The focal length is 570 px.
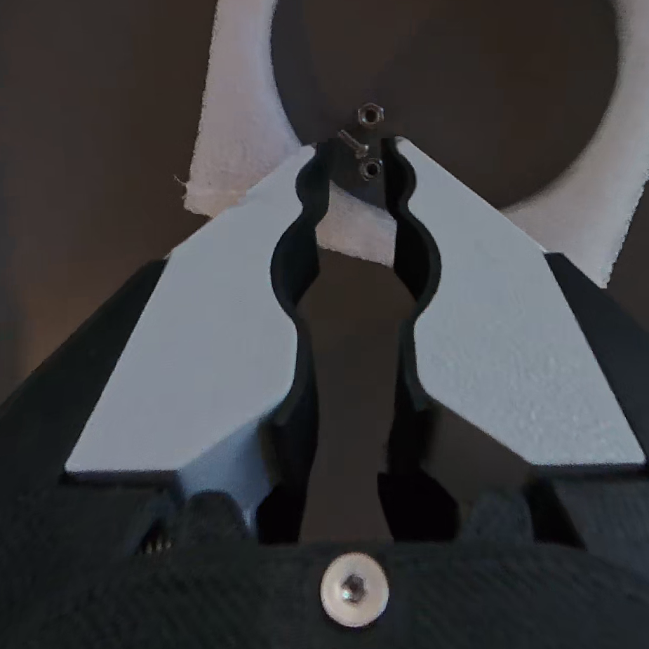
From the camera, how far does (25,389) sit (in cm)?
8.0

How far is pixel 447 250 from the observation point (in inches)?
3.74

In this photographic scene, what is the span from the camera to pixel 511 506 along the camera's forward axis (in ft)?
0.211

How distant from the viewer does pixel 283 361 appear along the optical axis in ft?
0.264

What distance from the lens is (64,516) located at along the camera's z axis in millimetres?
68

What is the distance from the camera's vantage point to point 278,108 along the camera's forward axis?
14.6 centimetres

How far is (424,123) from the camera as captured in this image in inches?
5.87

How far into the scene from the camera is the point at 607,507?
0.210 ft

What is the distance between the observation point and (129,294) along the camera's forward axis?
0.092 meters
